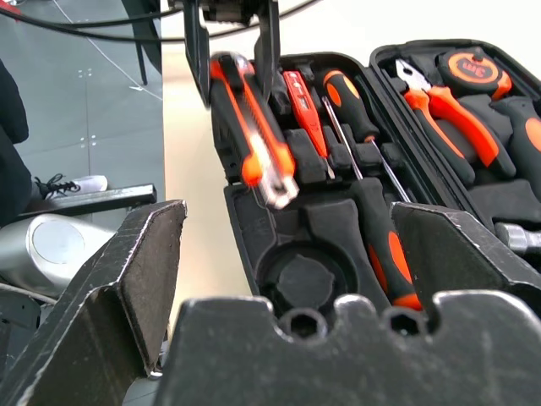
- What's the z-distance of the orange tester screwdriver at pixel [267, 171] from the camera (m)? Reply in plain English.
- From where the picture was taken, the orange tester screwdriver at pixel [267, 171] is about 0.210 metres away.
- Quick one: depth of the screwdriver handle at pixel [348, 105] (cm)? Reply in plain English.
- The distance from the camera to the screwdriver handle at pixel [348, 105] is 27.8 centimetres.
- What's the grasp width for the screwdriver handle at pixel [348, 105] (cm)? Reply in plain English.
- The screwdriver handle at pixel [348, 105] has a width of 2.3 centimetres.
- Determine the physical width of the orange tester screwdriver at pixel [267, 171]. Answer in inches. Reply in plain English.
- Measured across, the orange tester screwdriver at pixel [267, 171] comes to 1.2 inches.
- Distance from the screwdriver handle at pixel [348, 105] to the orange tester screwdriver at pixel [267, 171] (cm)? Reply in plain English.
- Taking depth into account, the orange tester screwdriver at pixel [267, 171] and the screwdriver handle at pixel [348, 105] are 11.3 centimetres apart.
